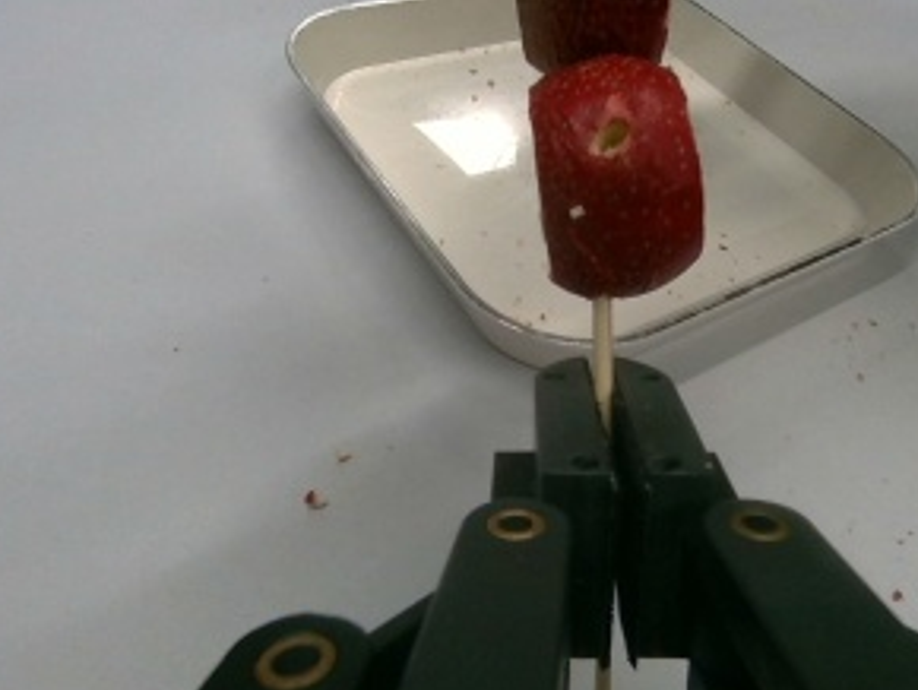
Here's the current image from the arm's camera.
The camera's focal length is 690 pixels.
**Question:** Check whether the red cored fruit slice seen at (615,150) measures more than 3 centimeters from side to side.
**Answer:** No

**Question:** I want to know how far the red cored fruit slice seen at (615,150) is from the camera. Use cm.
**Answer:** 8.0 centimeters

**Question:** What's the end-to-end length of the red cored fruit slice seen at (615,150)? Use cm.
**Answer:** 2.9 centimeters

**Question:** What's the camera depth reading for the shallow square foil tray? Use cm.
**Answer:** 22.4 centimeters

